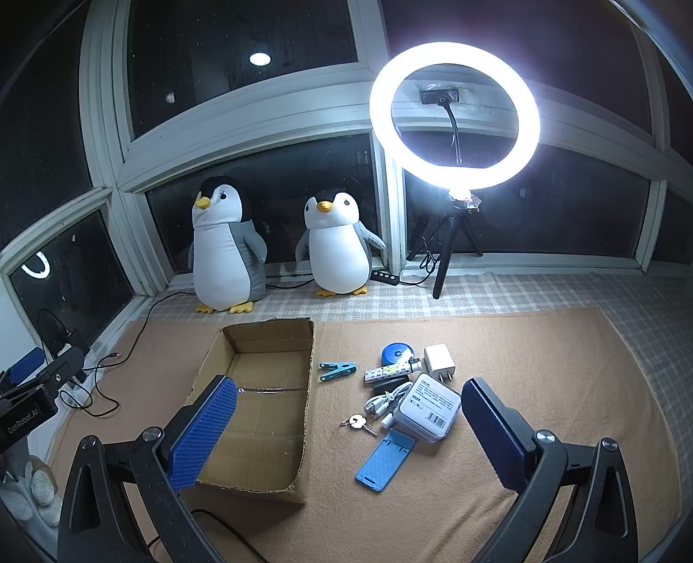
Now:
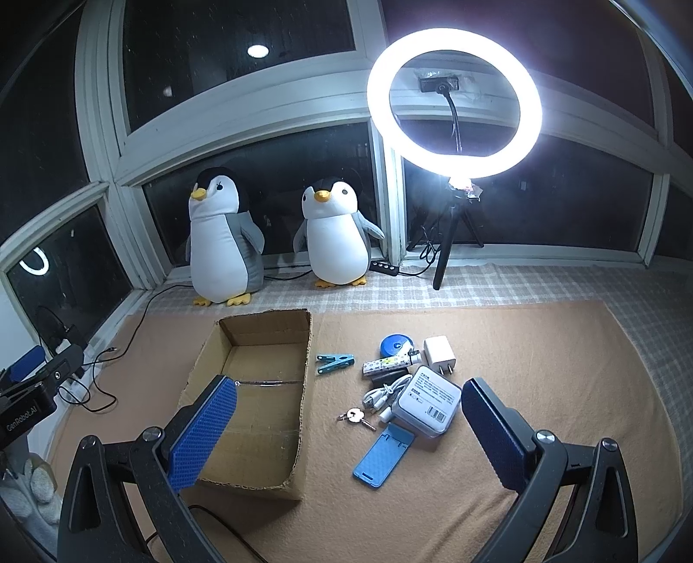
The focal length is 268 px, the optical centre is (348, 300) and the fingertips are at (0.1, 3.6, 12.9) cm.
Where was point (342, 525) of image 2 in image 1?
[344, 527]
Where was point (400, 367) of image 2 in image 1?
[401, 375]
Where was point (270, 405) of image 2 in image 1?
[273, 410]
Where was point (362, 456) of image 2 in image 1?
[364, 460]
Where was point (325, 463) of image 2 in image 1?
[328, 467]
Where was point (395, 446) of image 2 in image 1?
[396, 451]
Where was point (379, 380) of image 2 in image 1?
[381, 387]
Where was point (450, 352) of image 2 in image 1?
[449, 359]
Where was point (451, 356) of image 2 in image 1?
[451, 364]
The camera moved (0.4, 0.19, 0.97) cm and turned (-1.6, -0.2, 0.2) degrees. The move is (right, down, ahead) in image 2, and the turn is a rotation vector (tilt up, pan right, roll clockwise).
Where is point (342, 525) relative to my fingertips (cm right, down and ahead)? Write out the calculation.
In image 1: (344, 527)
Lens distortion: too large to triangulate
Depth ≈ 20.5 cm
Right of the camera ≈ -0.5 cm
Down from the camera ≈ 23.3 cm
From the fingertips = (right, down, depth) - fingertips = (-0.5, 23.3, 20.5) - (0.1, 3.6, 12.9) = (-0.6, 19.7, 7.6) cm
Would the fingertips close on that exact spot? no
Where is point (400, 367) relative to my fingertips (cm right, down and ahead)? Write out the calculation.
In image 1: (401, 375)
Lens distortion: small
Without the rotation = (401, 375) rotated by (1.6, 0.2, -0.2) degrees = (402, 367)
Disparity in x = 402 - 400 = 2 px, too small to triangulate
Depth ≈ 34.9 cm
Right of the camera ≈ 7.1 cm
Down from the camera ≈ 9.1 cm
From the fingertips = (right, down, depth) - fingertips = (7.1, 9.1, 34.9) - (0.1, 3.6, 12.9) = (7.0, 5.5, 22.0) cm
Would the fingertips close on that exact spot? no
